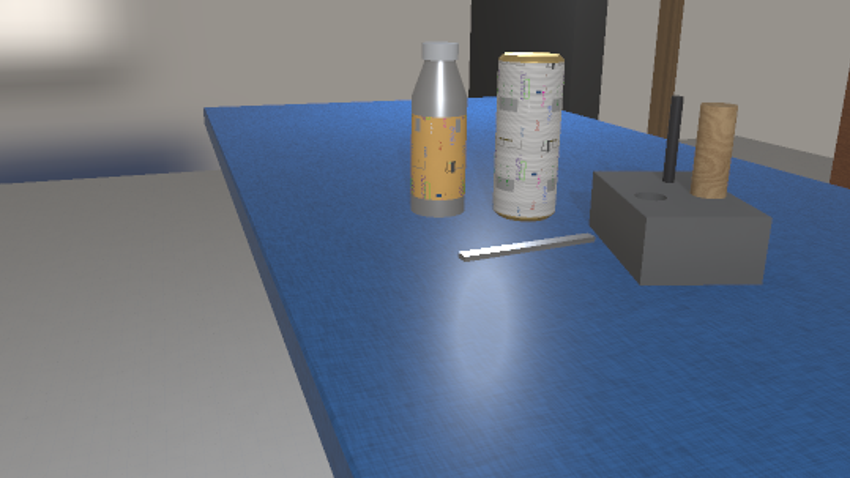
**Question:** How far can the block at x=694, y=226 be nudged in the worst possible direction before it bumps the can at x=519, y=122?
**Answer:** 3.2 cm

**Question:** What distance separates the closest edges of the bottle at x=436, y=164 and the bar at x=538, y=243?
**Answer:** 9.1 cm

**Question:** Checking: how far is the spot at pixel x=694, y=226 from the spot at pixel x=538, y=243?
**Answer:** 11.4 cm

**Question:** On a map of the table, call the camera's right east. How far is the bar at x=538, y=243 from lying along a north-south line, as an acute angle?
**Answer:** 65°

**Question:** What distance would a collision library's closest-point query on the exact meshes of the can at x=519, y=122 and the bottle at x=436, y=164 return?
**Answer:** 2.4 cm

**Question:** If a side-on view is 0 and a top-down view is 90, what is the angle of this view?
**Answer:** 19°

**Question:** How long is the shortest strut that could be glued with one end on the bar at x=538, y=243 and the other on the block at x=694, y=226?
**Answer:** 0.6 cm

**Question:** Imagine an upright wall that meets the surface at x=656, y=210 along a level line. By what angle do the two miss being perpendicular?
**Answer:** 1°

